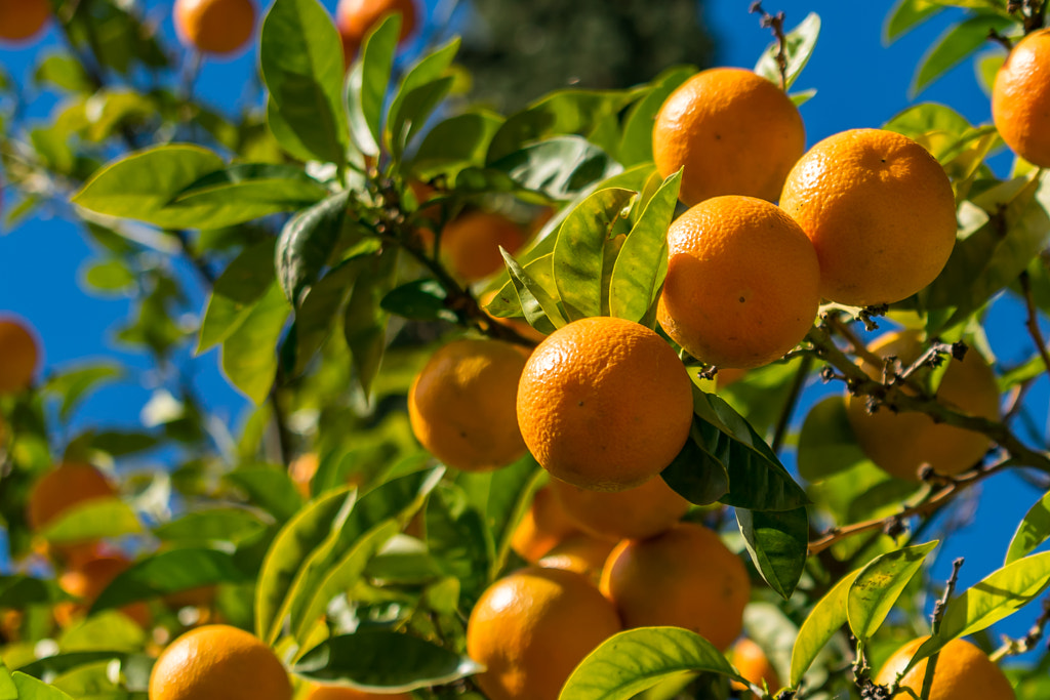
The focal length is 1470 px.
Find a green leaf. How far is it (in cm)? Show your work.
Location: (382, 661)
Endpoints: (298, 661), (479, 665)
Apparent span = sqrt((479 - 298)^2 + (665 - 661)^2) = 181 px
True span ≈ 8.5 cm
Depth = focal length * true span / apparent span = 1470 * 8.5 / 181 = 69.0 cm
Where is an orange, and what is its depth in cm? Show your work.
Location: (873, 215)
Endpoints: (835, 135), (911, 295)
Apparent span = sqrt((911 - 835)^2 + (295 - 135)^2) = 177 px
True span ≈ 7.1 cm
Depth = focal length * true span / apparent span = 1470 * 7.1 / 177 = 59.0 cm
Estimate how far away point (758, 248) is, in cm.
55.9
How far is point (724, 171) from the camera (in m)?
0.642
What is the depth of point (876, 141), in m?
0.600
